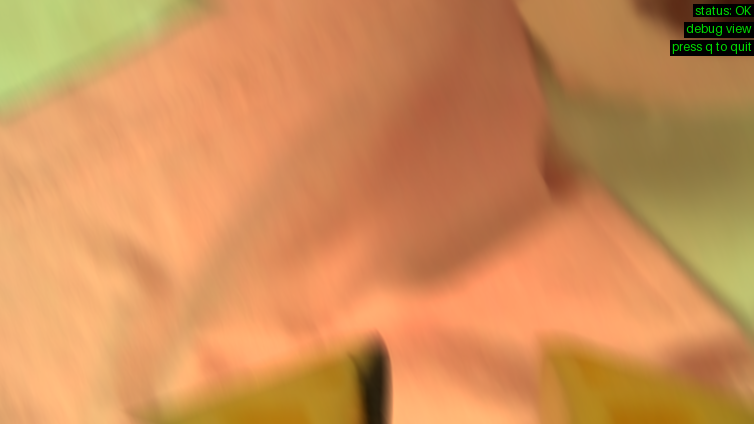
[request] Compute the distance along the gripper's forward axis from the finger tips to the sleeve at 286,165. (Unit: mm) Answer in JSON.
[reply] {"result_mm": 55}
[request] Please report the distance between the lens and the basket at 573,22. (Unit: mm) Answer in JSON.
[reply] {"result_mm": 55}
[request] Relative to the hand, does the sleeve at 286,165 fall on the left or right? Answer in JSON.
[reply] {"result": "left"}
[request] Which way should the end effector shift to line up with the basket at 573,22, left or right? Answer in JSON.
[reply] {"result": "right"}
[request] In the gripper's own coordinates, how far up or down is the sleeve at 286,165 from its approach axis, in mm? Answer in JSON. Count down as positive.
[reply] {"down_mm": -10}
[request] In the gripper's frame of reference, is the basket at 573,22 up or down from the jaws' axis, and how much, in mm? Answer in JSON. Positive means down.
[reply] {"down_mm": -60}
